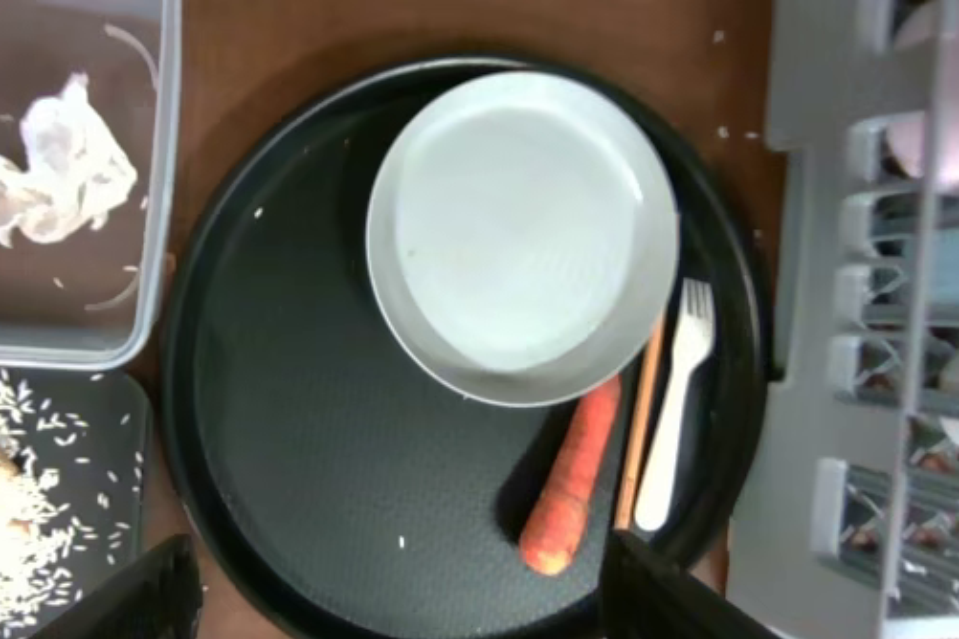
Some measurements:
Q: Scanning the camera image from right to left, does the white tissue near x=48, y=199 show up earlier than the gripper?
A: No.
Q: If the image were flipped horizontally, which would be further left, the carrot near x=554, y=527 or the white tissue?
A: The carrot.
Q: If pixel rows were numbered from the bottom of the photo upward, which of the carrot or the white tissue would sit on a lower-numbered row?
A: The carrot.
